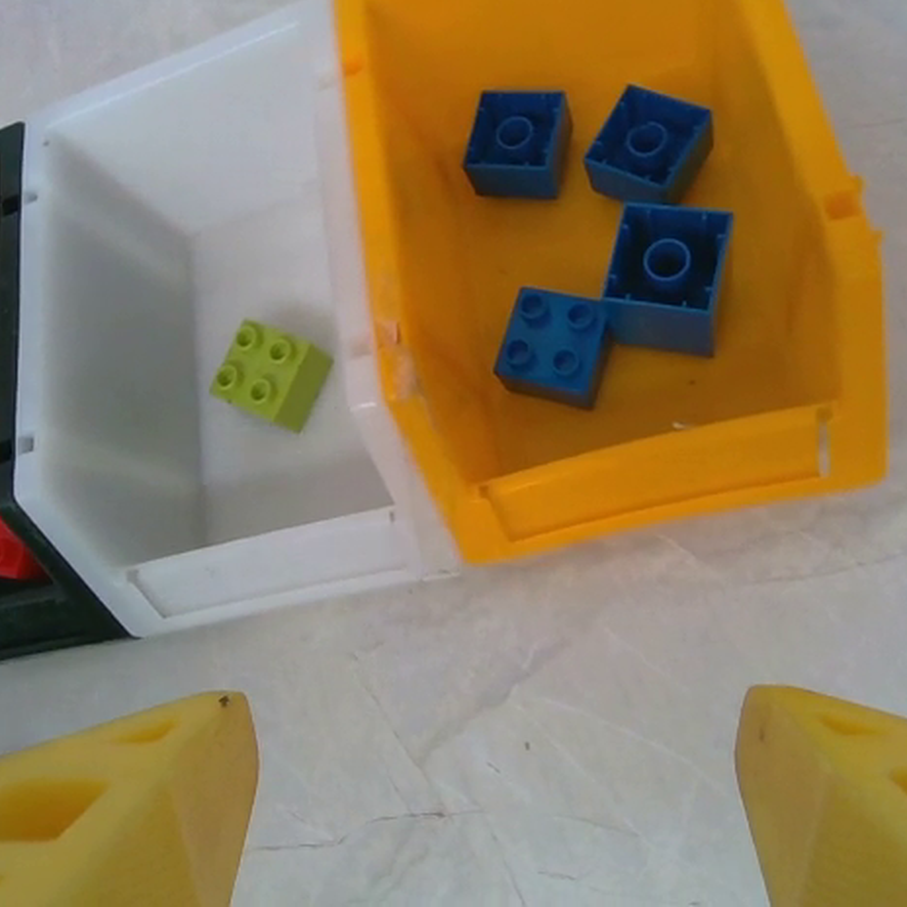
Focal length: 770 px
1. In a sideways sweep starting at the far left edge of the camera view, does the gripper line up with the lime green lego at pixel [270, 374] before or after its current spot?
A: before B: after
A
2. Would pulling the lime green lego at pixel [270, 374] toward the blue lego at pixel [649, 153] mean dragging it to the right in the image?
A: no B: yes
B
